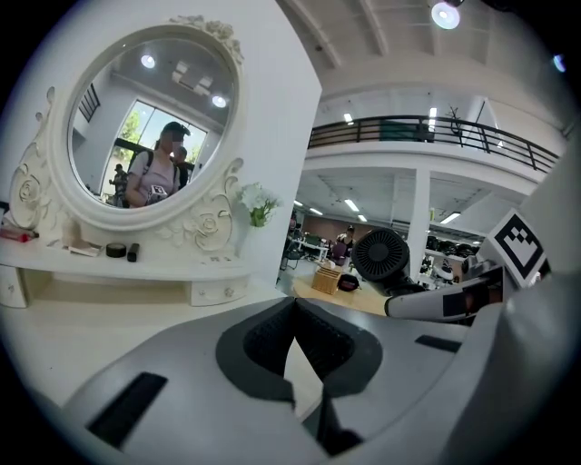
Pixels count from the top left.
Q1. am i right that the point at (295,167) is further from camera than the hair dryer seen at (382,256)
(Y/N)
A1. Y

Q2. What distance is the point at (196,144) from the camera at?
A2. 12.0 inches

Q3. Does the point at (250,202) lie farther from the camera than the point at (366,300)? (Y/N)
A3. N

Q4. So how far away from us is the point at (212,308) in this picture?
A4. 11.2 inches

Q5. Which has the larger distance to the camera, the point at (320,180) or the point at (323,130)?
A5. The point at (320,180)

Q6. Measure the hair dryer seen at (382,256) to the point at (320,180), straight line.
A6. 164.7 inches

